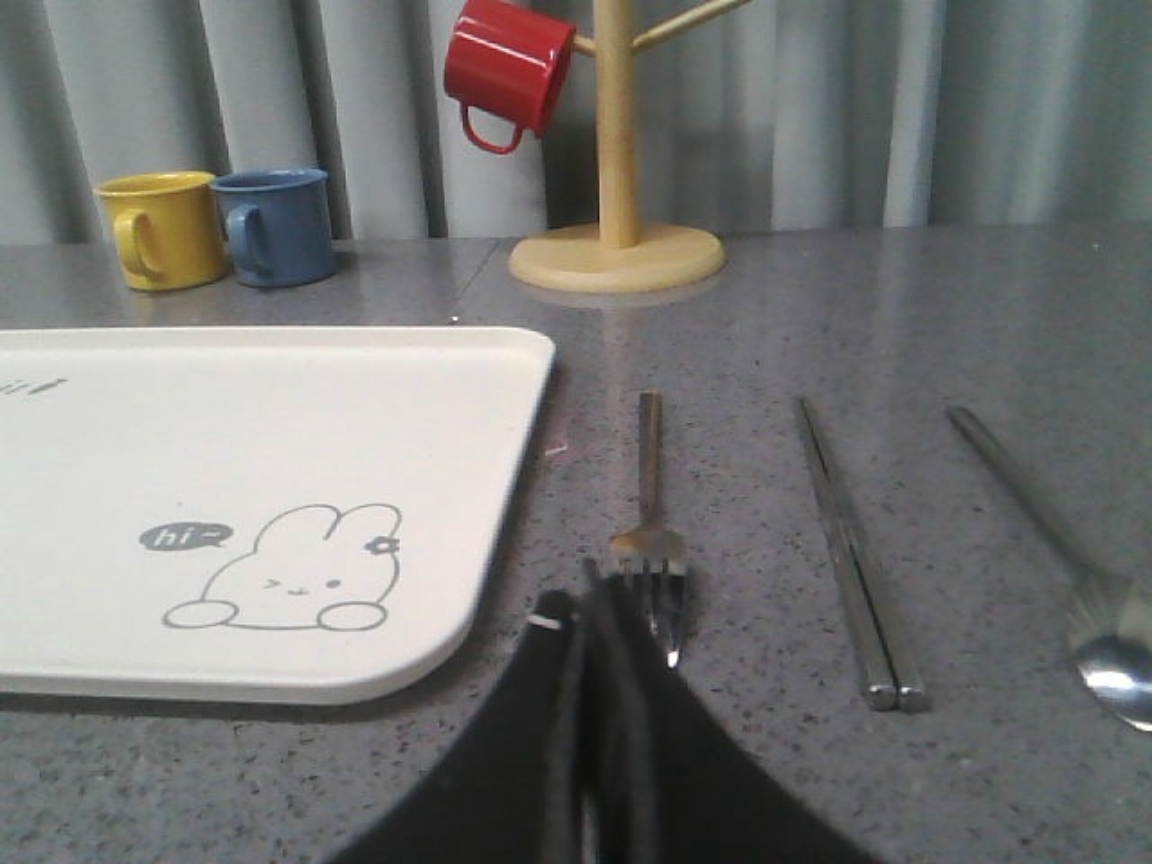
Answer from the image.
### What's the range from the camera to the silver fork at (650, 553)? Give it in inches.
About 10.4 inches

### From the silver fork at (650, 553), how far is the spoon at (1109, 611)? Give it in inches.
About 5.1 inches

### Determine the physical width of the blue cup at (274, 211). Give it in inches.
About 2.7 inches

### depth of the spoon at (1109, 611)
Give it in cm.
About 25.2 centimetres

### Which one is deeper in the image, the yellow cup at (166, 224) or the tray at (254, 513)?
The yellow cup

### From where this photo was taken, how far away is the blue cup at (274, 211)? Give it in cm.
About 57.7 centimetres

